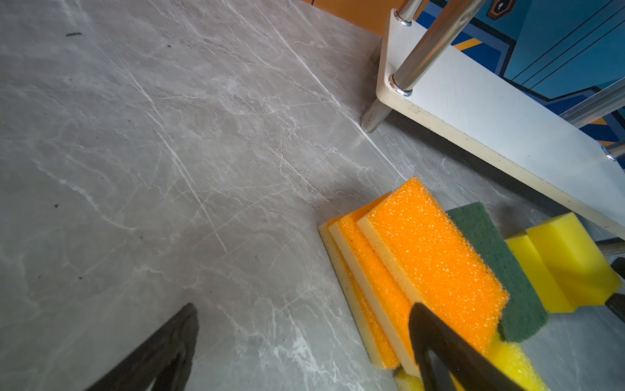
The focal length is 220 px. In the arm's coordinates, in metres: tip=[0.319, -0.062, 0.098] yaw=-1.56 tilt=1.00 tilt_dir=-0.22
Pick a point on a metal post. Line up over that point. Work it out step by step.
Metal post: pixel (423, 50)
Going straight down, the gripper lands at: (262, 319)
Error right in the image: about 0.114 m
Error up in the image: about 0.211 m
Image right, in the arm's axes = (cos(yaw), sin(yaw)) = (cos(-1.56), sin(-1.56)) = (0.011, -1.000)
Image up, in the arm's axes = (-sin(yaw), cos(yaw)) = (1.000, 0.011)
Move = error right * image right + error up * image up = 0.114 * (0.011, -1.000) + 0.211 * (1.000, 0.011) = (0.212, -0.112) m
Goal = tip + move = (0.319, -0.062) + (0.212, -0.112) = (0.531, -0.174) m
Distance to move = sqrt(0.212^2 + (-0.112)^2) = 0.240 m
Already lined up (within 0.02 m)? 0.240 >= 0.02, so no
